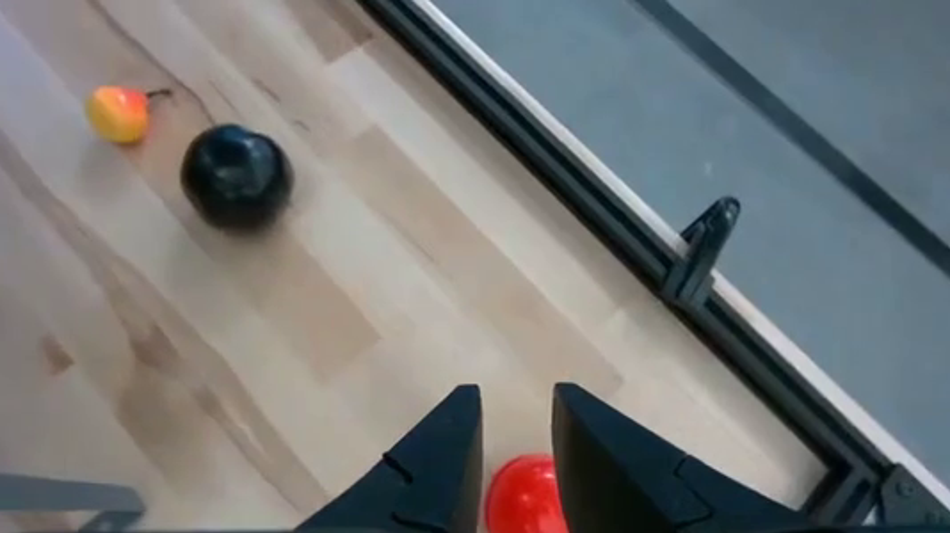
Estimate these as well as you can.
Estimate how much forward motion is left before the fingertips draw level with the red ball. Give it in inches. 4.9
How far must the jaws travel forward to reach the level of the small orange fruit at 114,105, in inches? 9.9
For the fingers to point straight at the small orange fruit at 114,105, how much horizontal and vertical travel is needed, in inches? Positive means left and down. (8.5, -2.1)
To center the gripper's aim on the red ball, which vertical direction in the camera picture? down
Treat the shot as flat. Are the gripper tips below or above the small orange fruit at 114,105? below
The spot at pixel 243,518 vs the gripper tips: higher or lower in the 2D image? lower
